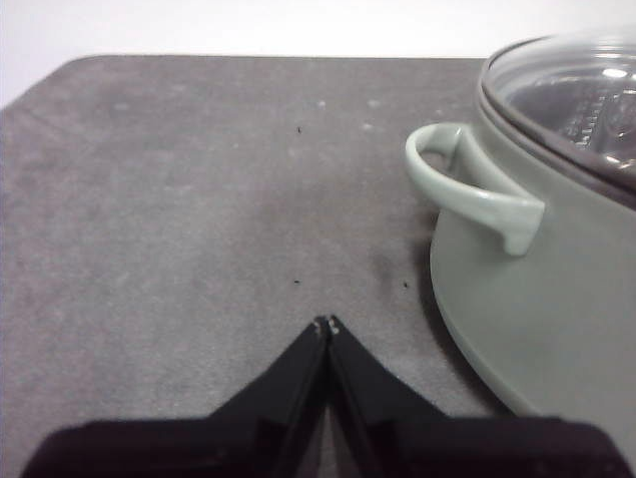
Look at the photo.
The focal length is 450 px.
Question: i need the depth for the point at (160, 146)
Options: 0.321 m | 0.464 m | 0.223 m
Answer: 0.464 m

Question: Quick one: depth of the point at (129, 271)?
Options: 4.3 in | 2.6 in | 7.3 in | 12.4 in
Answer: 12.4 in

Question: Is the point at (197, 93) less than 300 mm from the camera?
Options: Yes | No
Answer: No

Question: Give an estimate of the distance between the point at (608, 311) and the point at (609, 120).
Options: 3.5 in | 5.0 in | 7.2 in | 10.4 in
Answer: 7.2 in

